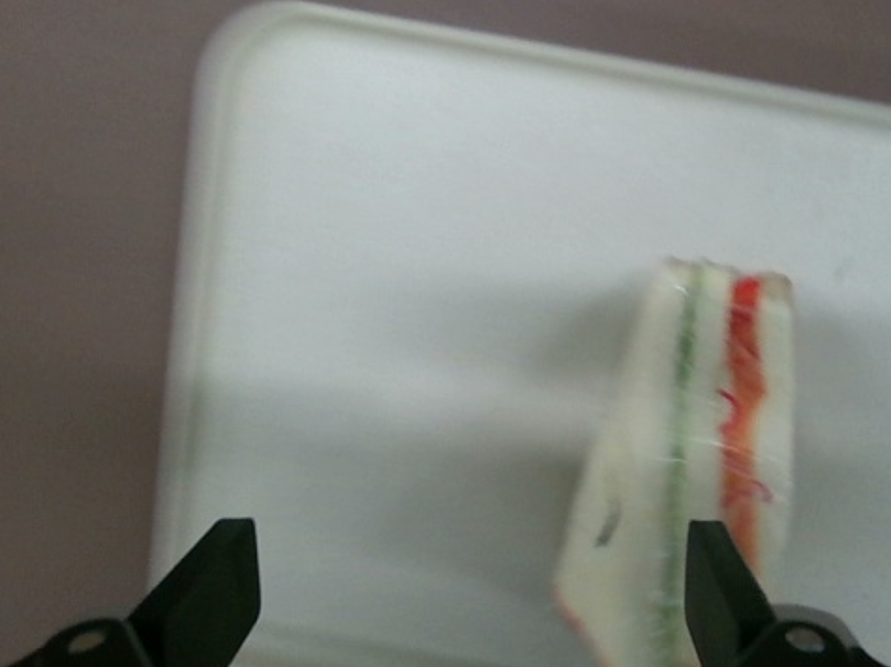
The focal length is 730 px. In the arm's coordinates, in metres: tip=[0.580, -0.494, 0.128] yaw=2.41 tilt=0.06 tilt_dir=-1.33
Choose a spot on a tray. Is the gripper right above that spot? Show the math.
Tray: at (398, 216)
Going straight down, the gripper lands at: (515, 392)
Error right in the image ≈ -0.043 m
Error up in the image ≈ 0.069 m
Image right, in the arm's axes = (cos(yaw), sin(yaw)) = (cos(2.41), sin(2.41)) = (-0.744, 0.668)
Image up, in the arm's axes = (-sin(yaw), cos(yaw)) = (-0.668, -0.744)
Move = error right * image right + error up * image up = -0.043 * (-0.744, 0.668) + 0.069 * (-0.668, -0.744) = (-0.014, -0.080) m
Target = tip + move = (0.580, -0.494) + (-0.014, -0.080) = (0.566, -0.574) m
Length of the move = sqrt((-0.014)^2 + (-0.080)^2) = 0.081 m
Lined up (within 0.02 m)? 0.081 >= 0.02, so no
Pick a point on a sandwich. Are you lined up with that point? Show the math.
Sandwich: at (694, 439)
Going straight down, the gripper lands at: (515, 392)
Error right in the image ≈ 0.056 m
Error up in the image ≈ 0.006 m (as if seen from straight overhead; perspective puts the point's pixel below the landing spot)
Image right, in the arm's axes = (cos(yaw), sin(yaw)) = (cos(2.41), sin(2.41)) = (-0.744, 0.668)
Image up, in the arm's axes = (-sin(yaw), cos(yaw)) = (-0.668, -0.744)
Move = error right * image right + error up * image up = 0.056 * (-0.744, 0.668) + 0.006 * (-0.668, -0.744) = (-0.046, 0.033) m
Target = tip + move = (0.580, -0.494) + (-0.046, 0.033) = (0.534, -0.461) m
Length of the move = sqrt((-0.046)^2 + 0.033^2) = 0.057 m
Lined up (within 0.02 m)? 0.057 >= 0.02, so no
